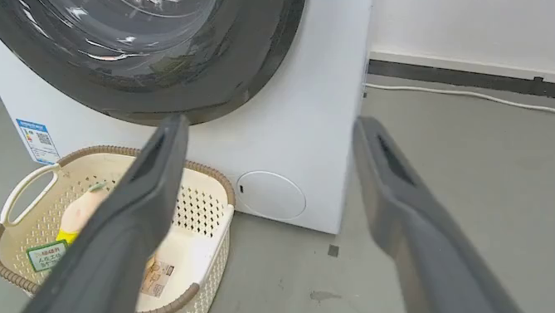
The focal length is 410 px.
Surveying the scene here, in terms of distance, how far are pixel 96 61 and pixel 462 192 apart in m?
0.67

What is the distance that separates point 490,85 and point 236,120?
71.6 centimetres

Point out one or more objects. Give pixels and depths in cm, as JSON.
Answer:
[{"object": "door", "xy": [262, 17], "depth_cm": 40.8}]

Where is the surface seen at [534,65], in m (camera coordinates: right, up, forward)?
(0.587, 0.211, 0.936)

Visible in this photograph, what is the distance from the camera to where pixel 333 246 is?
0.71 metres

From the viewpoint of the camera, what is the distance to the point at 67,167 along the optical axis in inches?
24.97

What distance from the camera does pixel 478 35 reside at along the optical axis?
0.92 m

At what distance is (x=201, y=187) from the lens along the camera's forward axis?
0.63 m

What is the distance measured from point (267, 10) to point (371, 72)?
0.69m

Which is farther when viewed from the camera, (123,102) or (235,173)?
(235,173)

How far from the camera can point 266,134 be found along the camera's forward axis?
571 millimetres

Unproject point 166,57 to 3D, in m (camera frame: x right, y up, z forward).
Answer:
(-0.139, 0.127, 0.508)

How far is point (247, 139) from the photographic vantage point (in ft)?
1.93

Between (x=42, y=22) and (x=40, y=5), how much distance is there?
0.079ft

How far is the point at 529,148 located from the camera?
0.87 m

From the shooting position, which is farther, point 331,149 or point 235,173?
point 235,173

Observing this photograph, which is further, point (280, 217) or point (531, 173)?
point (531, 173)

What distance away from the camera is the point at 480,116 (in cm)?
94.0
